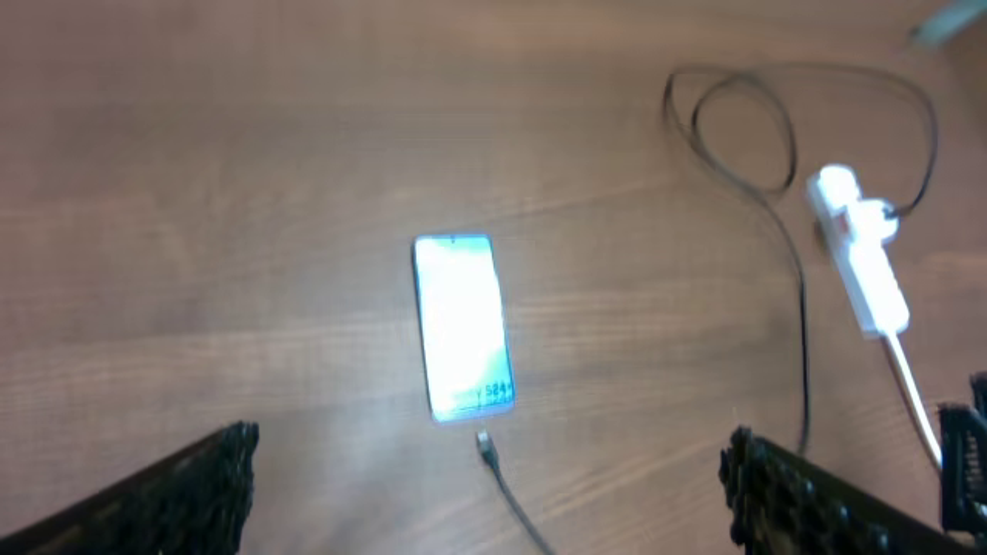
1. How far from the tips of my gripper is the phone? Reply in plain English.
About 14.4 inches.
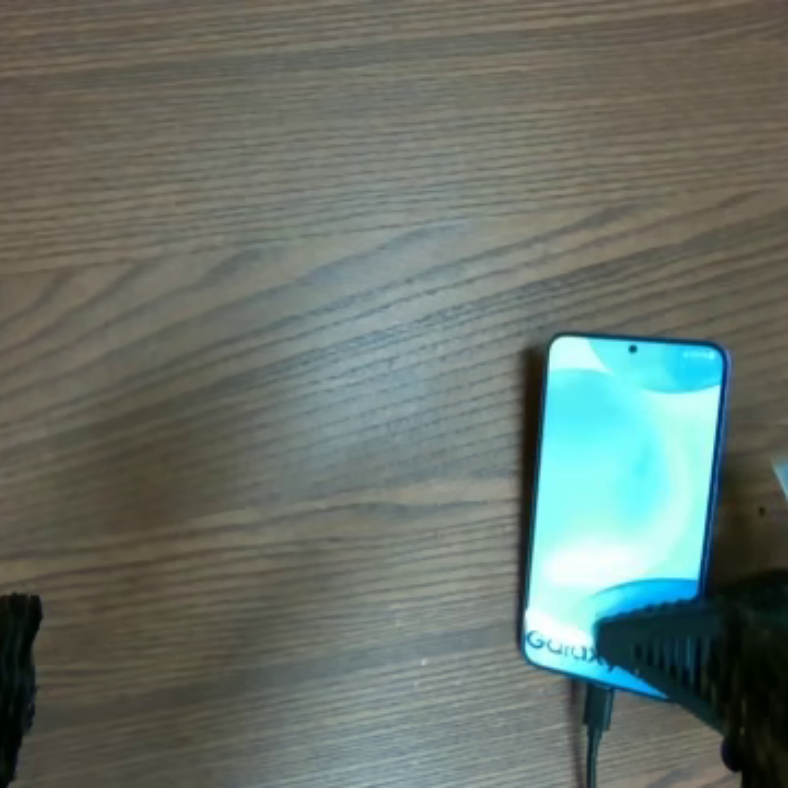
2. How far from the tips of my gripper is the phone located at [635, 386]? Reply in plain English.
About 10.0 inches.
